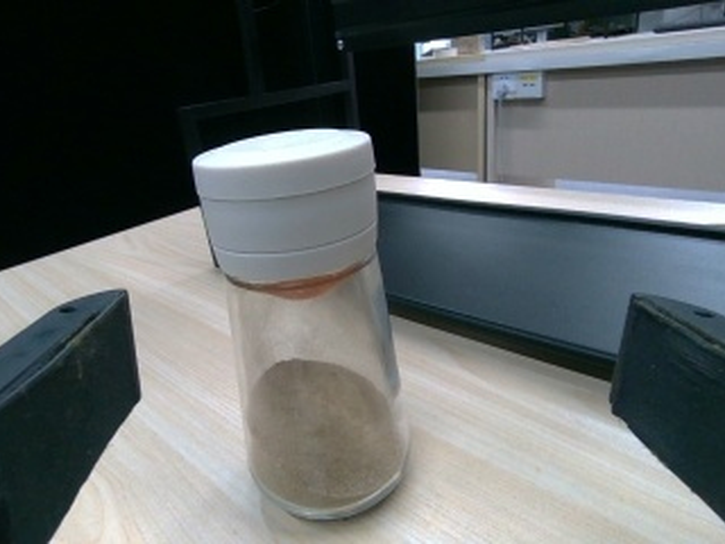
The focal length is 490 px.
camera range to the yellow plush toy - No yellow plush toy in view
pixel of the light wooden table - (526,452)
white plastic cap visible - Yes
